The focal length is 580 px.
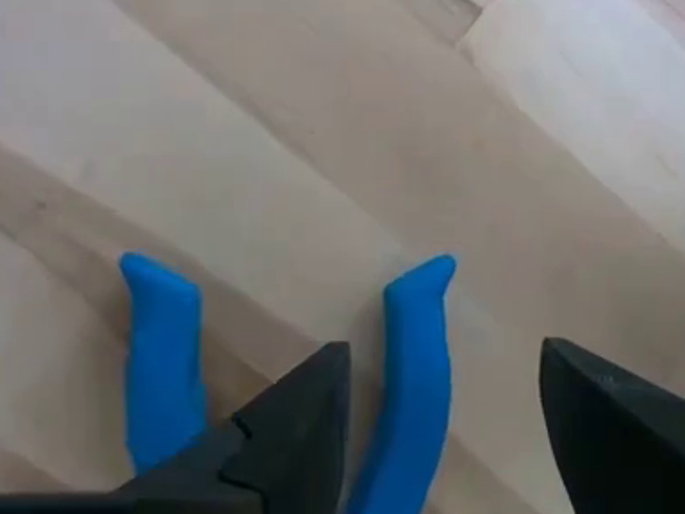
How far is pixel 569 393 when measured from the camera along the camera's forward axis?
0.293 ft

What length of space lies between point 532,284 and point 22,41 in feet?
0.418

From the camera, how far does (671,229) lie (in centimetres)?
14.1

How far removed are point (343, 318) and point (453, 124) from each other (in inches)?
2.11

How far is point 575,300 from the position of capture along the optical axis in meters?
0.139

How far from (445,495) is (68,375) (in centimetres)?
8.9

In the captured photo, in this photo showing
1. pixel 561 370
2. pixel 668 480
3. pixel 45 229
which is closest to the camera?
pixel 668 480

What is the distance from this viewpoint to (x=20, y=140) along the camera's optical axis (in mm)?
133

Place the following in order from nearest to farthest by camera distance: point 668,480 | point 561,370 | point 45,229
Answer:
point 668,480, point 561,370, point 45,229

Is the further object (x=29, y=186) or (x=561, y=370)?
(x=29, y=186)

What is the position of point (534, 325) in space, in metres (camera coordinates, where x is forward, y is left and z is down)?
(0.138, -0.047, 0.017)

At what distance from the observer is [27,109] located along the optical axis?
0.439 ft

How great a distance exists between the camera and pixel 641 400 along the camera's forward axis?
0.076m

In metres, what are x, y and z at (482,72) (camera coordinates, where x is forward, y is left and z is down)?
(0.140, -0.034, -0.045)

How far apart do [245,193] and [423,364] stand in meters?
0.056

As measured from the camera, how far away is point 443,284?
5.31 inches

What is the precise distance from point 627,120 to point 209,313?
11.3cm

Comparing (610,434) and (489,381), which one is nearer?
(610,434)

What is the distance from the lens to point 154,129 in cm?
13.5

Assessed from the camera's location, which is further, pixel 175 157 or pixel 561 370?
pixel 175 157

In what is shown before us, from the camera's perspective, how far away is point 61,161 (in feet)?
0.438

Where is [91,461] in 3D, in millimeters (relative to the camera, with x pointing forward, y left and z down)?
(130, 54, 44)
